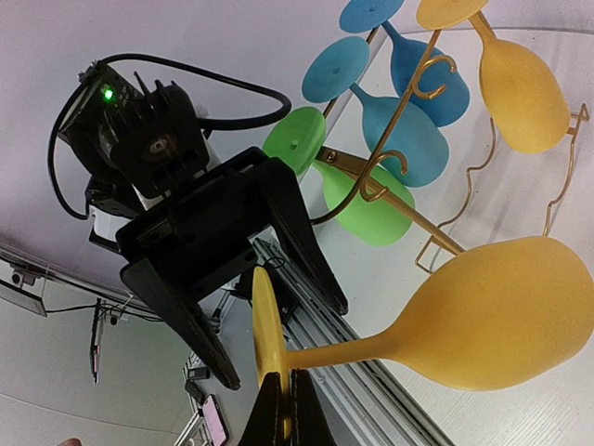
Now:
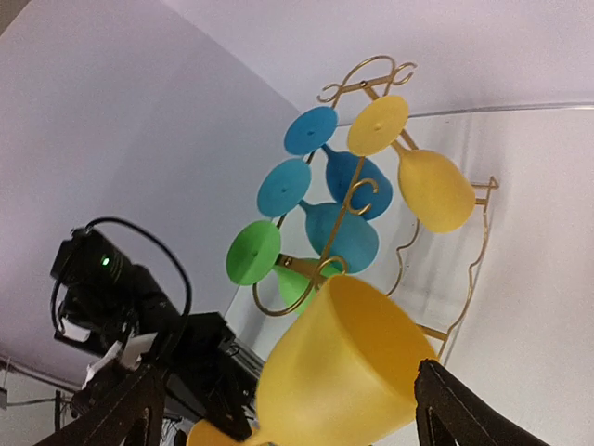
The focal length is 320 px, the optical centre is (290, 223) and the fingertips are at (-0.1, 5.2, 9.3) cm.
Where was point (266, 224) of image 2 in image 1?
[310, 110]
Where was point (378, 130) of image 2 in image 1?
[456, 2]
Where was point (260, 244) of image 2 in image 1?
[301, 135]
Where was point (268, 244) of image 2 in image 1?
[310, 135]
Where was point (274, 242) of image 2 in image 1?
[317, 131]
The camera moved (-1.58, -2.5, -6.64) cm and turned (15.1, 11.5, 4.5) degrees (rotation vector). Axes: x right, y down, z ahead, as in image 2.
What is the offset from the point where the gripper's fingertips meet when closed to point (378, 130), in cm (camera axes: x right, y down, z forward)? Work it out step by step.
In image 1: (456, 2)
Lens distortion: too large to triangulate
Depth by eye ≈ 29.2 cm
Right of the camera ≈ 8.4 cm
Down from the camera ≈ -9.0 cm
From the fingertips = (right, down, depth) - fingertips = (8.4, -9.0, 29.2) - (-0.1, 5.2, 9.3) = (8.5, -14.2, 19.9) cm
Between the fingers? no
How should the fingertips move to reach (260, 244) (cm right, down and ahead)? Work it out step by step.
In image 1: (301, 135)
Lens distortion: small
Corrected for the turn = (301, 135) rotated by (-15.1, -11.5, -4.5) degrees = (233, 223)
Shift in x = 233 - 260 = -27 px
Pixels from centre = 233 - 290 = -57 px
Depth = (focal length * move right - pixels from centre * move ahead) / shift = (320 * (-1.58) - (-57) * (-6.64)) / (-27) = (-505.6 - 378.48) / (-27) = -884.08 / (-27) = 32.7 cm
Right of the camera = (x - centre x) * depth / focal length = (260 - 290) * 32.7 / 320 = -3.1 cm
Down from the camera = (y - centre y) * depth / focal length = (244 - 223) * 32.7 / 320 = 2.1 cm
From the fingertips = (right, down, depth) - fingertips = (-3.1, 2.1, 32.7) - (-0.1, 5.2, 9.3) = (-3.0, -3.1, 23.4) cm
Between the fingers? no
